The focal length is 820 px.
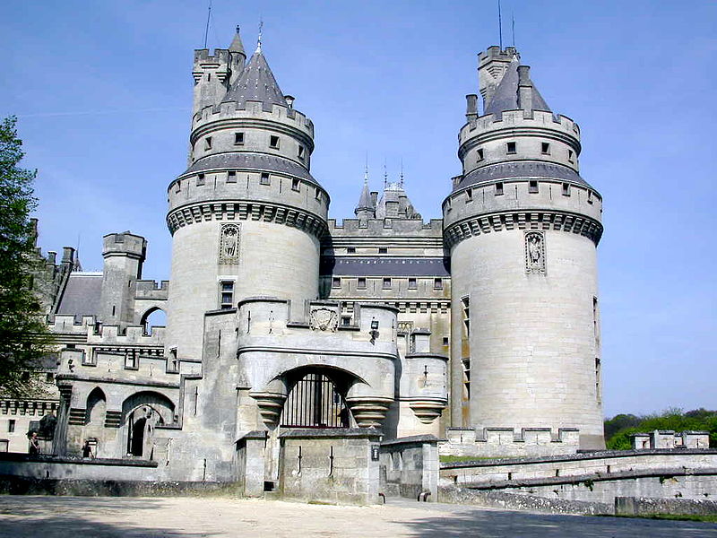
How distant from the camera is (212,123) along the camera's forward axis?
40219mm

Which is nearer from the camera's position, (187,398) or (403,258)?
(187,398)

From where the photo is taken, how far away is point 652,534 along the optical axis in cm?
1088

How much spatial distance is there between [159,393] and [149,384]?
552 mm

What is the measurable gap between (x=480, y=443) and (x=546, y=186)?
13968 millimetres

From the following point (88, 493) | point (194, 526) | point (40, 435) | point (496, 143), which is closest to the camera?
point (194, 526)

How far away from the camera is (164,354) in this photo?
1486 inches

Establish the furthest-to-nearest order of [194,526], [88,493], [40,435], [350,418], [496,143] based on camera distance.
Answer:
1. [496,143]
2. [40,435]
3. [350,418]
4. [88,493]
5. [194,526]

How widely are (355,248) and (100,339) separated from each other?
13.9 meters

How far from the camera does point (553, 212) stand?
37969mm

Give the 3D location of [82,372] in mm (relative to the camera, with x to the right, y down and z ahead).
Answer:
(-10535, 3957, 31391)

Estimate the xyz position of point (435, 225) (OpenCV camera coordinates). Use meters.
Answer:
(4.17, -2.37, 44.72)

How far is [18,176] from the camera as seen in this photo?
24.2m

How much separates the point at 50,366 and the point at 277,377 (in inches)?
856

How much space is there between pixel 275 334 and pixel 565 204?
18114mm

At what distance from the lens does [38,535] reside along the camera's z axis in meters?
9.97

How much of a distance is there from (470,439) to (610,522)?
16930 mm

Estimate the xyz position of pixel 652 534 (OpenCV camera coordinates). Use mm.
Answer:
(3899, 3519, 10875)

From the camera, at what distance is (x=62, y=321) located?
1699 inches

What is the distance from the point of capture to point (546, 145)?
4028 centimetres

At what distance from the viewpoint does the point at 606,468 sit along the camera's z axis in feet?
91.2

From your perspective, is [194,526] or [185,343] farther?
[185,343]

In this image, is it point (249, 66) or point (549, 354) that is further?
point (249, 66)
